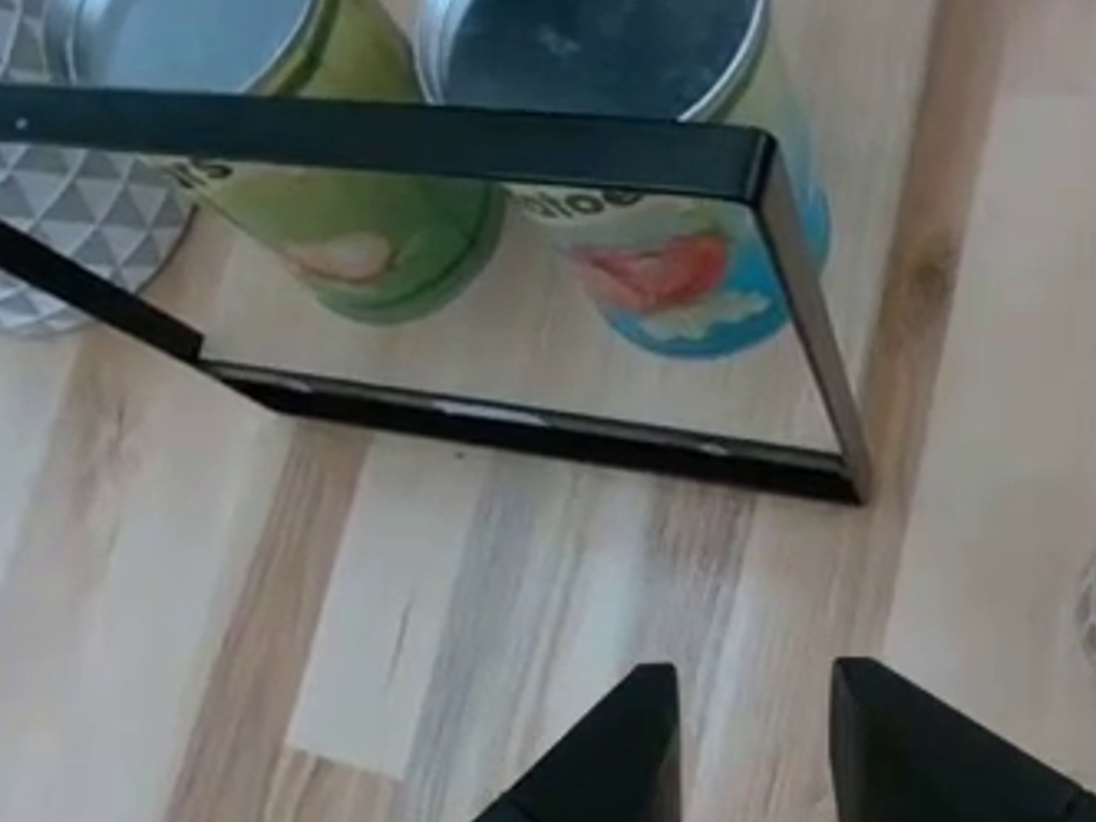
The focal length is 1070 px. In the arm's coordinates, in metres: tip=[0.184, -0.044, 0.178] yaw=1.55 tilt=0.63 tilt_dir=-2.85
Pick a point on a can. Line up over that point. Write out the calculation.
Can: pixel (222, 4)
Where the gripper would land: (855, 763)
Offset right in the image ≈ -0.116 m
Offset up in the image ≈ 0.156 m
Image right, in the arm's axes = (cos(yaw), sin(yaw)) = (cos(1.55), sin(1.55)) = (0.021, 1.000)
Image up, in the arm's axes = (-sin(yaw), cos(yaw)) = (-1.000, 0.021)
Move = offset right · image right + offset up · image up = -0.116 · (0.021, 1.000) + 0.156 · (-1.000, 0.021) = (-0.158, -0.113) m
Target = tip + move = (0.184, -0.044) + (-0.158, -0.113) = (0.026, -0.157) m
Length of the move = √((-0.158)² + (-0.113)²) = 0.194 m
Lined up to begin with (within 0.02 m)? 0.194 ≥ 0.02, so no
